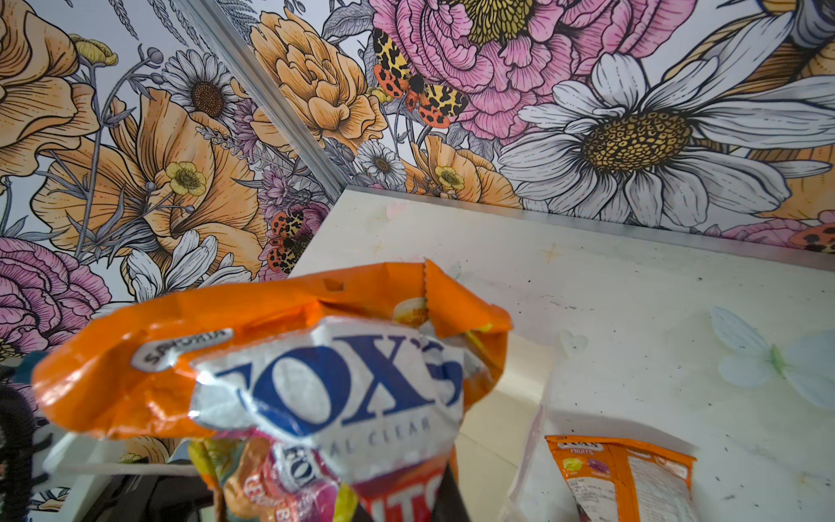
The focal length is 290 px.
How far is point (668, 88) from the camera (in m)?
0.288
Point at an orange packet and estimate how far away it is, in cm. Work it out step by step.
Location: (630, 479)
Opposite edges: (565, 478), (691, 478)
Span in the image = 691 - 565 = 126 px
Physical span ~ 12.2 cm
Depth = focal length * physical span / span in the image = 290 * 12.2 / 126 = 28.1 cm
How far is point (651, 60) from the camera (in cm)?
27.8
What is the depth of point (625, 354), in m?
0.361
